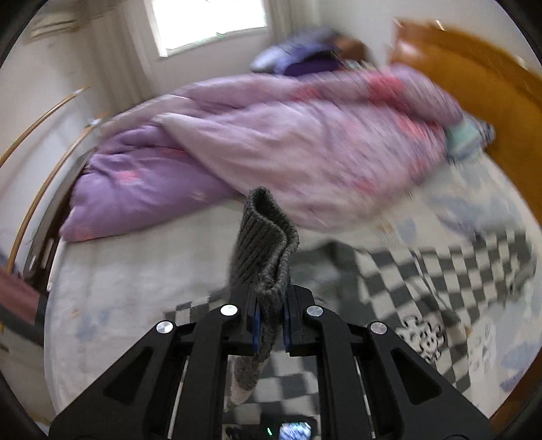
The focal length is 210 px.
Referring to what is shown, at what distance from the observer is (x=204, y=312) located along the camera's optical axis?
37.9 cm

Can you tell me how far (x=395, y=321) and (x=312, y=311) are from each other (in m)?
0.373

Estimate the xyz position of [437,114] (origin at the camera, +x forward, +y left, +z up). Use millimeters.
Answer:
(443, -527, 334)

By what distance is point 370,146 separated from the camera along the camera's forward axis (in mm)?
485

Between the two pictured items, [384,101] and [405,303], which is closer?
[405,303]

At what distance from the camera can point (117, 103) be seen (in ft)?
6.019

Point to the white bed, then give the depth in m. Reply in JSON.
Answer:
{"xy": [128, 284], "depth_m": 0.453}

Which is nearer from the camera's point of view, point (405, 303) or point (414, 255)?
point (405, 303)

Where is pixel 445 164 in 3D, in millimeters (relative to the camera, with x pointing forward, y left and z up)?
(596, -698, 222)

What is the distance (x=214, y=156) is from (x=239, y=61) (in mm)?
2341

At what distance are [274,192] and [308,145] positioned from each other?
0.518ft

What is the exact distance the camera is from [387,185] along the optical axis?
47.2 cm

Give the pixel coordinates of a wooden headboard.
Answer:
[474,78]

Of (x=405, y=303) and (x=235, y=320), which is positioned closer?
(x=235, y=320)

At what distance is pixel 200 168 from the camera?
56.6 centimetres

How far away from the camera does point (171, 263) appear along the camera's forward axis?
0.486 metres

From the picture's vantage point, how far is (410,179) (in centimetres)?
49.3

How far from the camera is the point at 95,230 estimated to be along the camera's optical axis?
53.4 centimetres

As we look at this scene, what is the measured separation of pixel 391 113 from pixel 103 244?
3.402 ft

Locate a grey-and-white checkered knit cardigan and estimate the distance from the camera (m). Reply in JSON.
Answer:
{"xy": [440, 290], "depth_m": 0.339}
